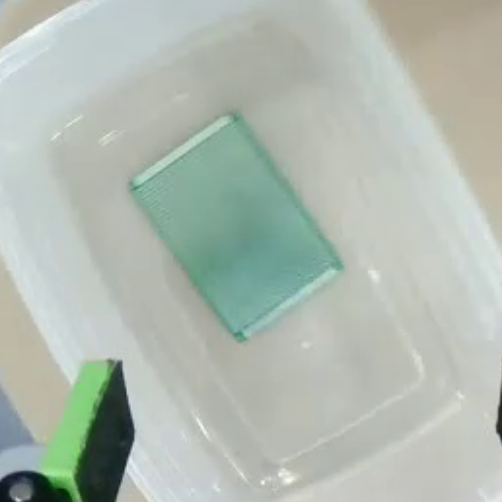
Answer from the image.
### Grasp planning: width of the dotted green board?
About 82 mm.

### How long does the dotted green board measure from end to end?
I'd guess 119 mm.

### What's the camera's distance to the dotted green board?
423 mm from the camera.

